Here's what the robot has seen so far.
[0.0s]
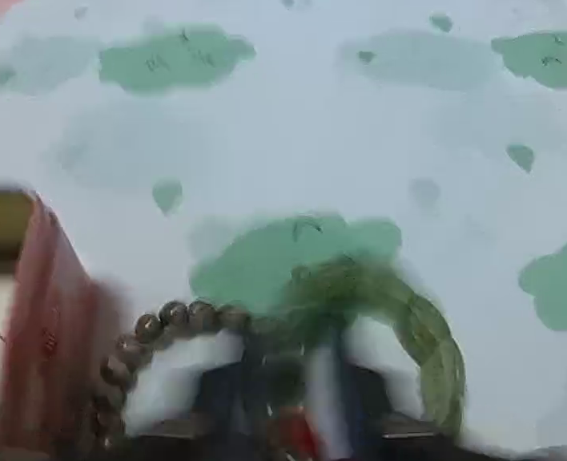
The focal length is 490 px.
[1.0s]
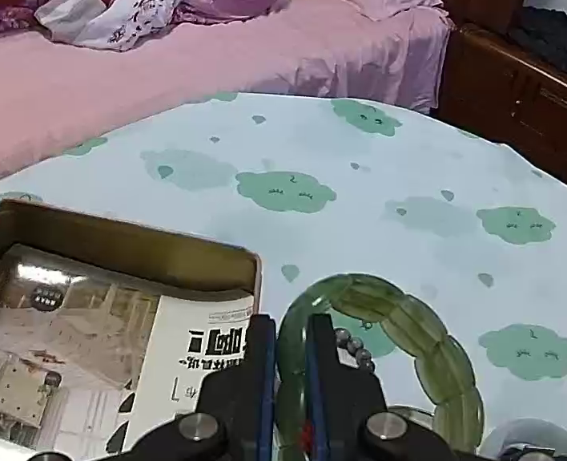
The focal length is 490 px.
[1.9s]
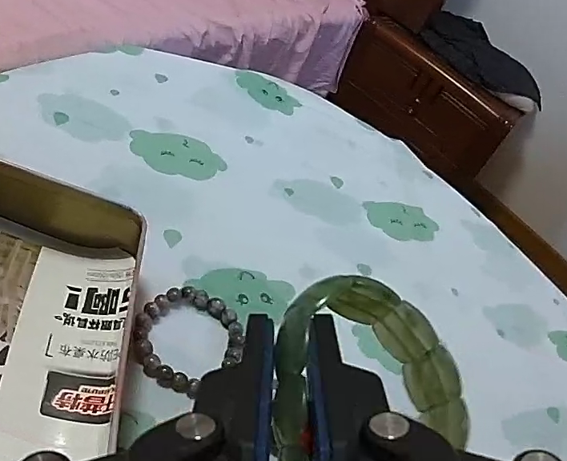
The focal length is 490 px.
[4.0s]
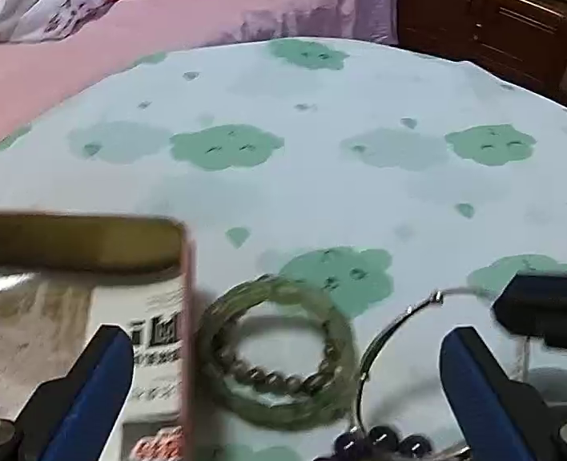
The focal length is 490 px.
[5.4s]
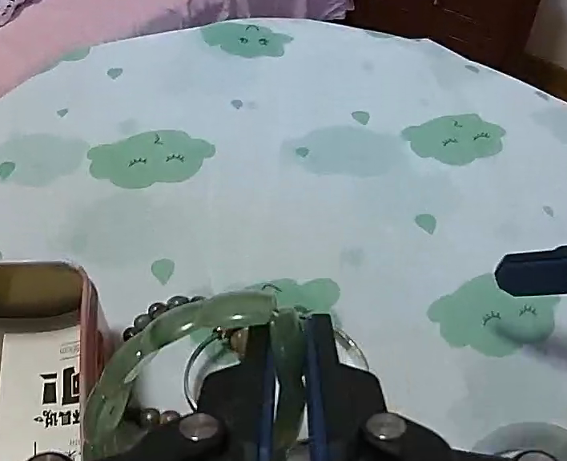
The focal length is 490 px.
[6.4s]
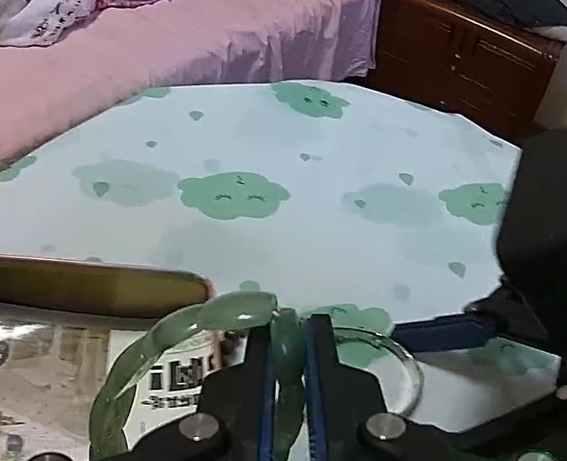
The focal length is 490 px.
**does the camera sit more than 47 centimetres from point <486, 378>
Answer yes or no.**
No.

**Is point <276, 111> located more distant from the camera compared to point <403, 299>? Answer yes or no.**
Yes.

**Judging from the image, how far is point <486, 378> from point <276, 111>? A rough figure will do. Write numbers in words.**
Twenty-five centimetres.

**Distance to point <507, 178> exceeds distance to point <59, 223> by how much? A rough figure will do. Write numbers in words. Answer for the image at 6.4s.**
Nine centimetres.

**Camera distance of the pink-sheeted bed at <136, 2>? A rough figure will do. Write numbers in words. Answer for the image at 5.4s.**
Seventy-four centimetres.

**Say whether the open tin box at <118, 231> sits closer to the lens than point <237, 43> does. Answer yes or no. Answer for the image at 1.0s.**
Yes.

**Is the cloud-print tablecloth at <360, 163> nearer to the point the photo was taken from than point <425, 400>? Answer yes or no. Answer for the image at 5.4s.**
No.

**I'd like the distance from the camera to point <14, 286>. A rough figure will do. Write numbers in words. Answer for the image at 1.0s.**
Twenty-four centimetres.

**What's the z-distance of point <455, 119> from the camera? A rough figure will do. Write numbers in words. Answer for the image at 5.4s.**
Twenty-nine centimetres.

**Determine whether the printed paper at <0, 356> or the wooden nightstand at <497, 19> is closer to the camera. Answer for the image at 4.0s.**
The printed paper.

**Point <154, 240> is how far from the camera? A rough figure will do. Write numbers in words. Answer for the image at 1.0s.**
Twenty-five centimetres.

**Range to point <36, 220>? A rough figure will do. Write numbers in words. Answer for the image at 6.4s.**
Twenty-seven centimetres.

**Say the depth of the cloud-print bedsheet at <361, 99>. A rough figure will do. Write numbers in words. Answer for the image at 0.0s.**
Nineteen centimetres.

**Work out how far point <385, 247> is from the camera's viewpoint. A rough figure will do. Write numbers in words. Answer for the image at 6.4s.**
Thirty centimetres.

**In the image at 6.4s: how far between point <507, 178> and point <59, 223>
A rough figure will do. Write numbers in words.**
Thirty-three centimetres.

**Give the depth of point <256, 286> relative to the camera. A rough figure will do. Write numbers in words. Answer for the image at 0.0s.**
Fifteen centimetres.

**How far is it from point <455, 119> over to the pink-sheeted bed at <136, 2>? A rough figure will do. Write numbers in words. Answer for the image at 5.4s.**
Sixty-five centimetres.

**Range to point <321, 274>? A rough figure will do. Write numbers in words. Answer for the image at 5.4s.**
Twenty-two centimetres.

